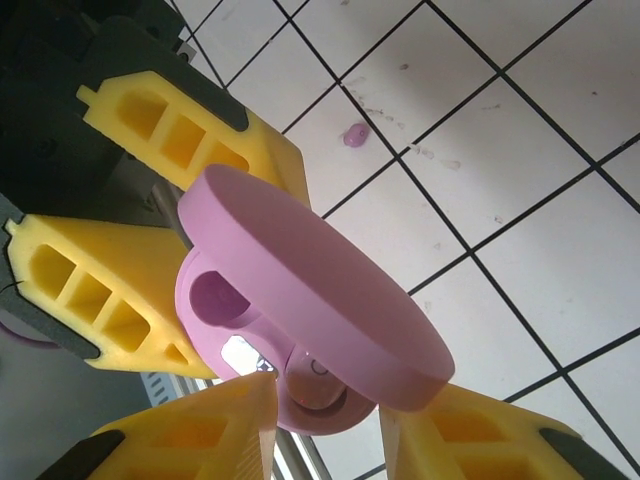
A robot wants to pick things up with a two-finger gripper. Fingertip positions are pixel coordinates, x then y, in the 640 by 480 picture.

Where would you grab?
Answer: [[345, 125], [368, 151]]

